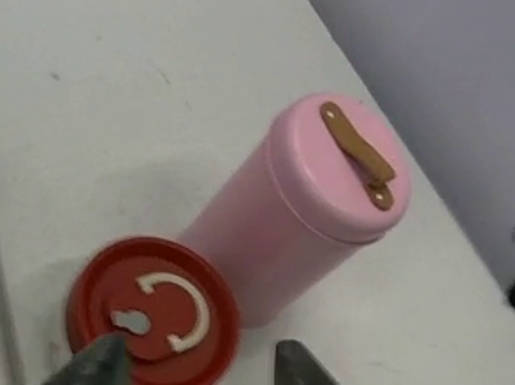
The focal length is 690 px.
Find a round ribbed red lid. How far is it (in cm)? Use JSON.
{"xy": [145, 287], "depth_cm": 45.2}
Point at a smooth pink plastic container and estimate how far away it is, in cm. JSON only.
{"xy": [294, 211], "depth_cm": 44.0}
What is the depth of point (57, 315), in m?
0.483
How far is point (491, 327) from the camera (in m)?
0.721
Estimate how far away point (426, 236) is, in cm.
73.8
